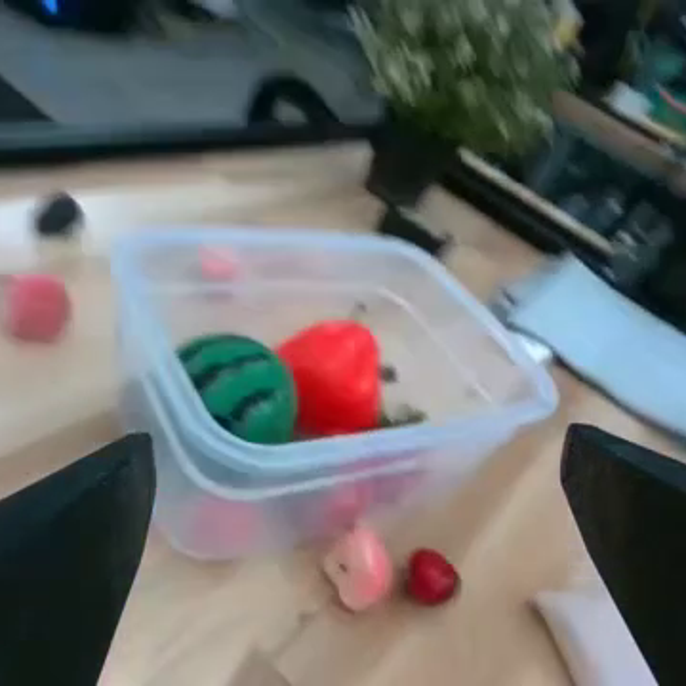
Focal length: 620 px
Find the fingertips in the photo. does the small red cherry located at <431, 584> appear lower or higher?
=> The small red cherry located at <431, 584> is lower in the photo.
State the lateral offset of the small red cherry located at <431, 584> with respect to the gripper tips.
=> Should be 1.7 inches right.
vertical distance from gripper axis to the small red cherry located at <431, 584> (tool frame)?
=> Should be 4.8 inches down.
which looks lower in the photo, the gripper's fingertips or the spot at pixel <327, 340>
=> The gripper's fingertips are lower in the photo.
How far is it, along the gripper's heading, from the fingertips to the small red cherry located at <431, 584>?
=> I'd say 4.2 inches.
